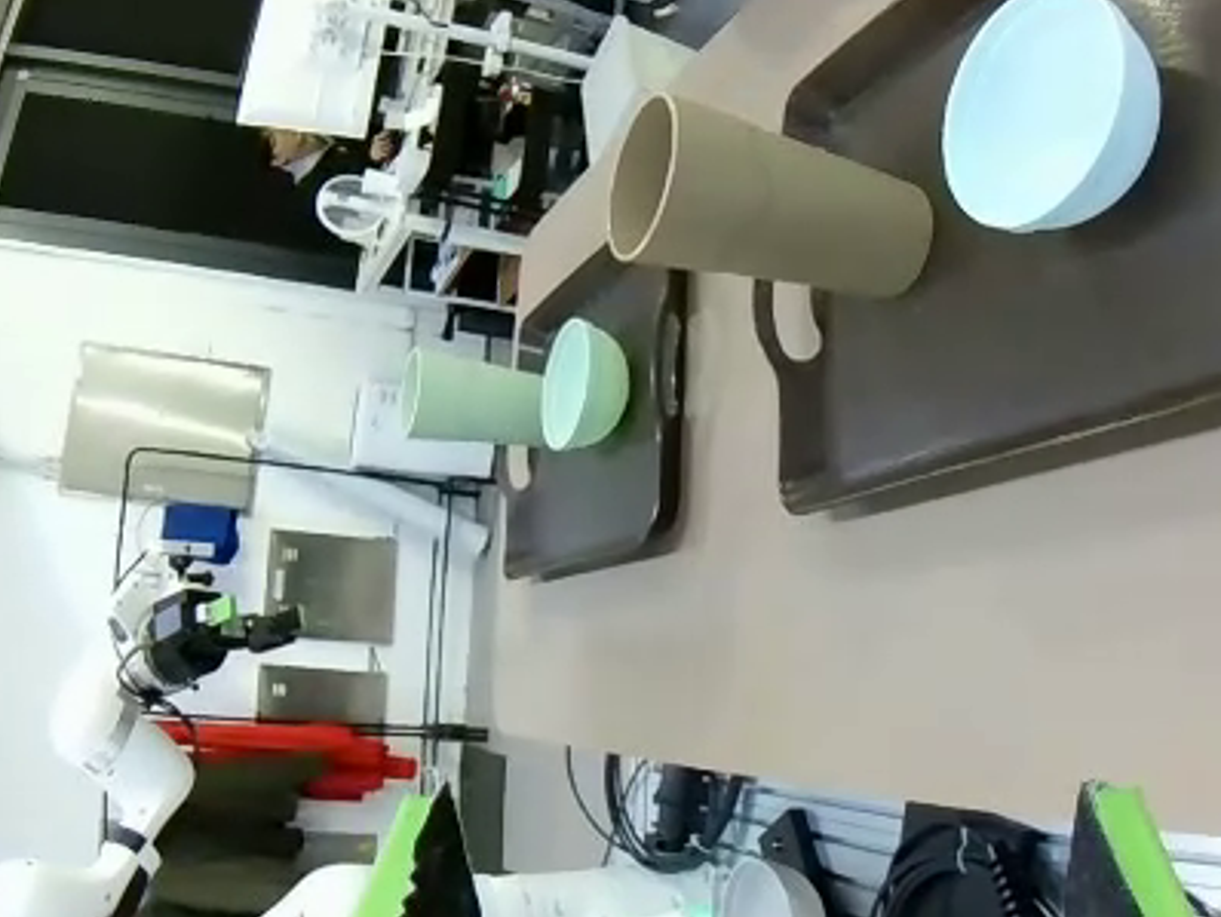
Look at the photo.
distance camera to the light blue bowl near 1056,93:
43.8 cm
the cup near 716,191 est. width:
7.4 cm
length estimate for the cup near 716,191:
17.4 cm
distance from camera to the cup near 716,191:
51.7 cm
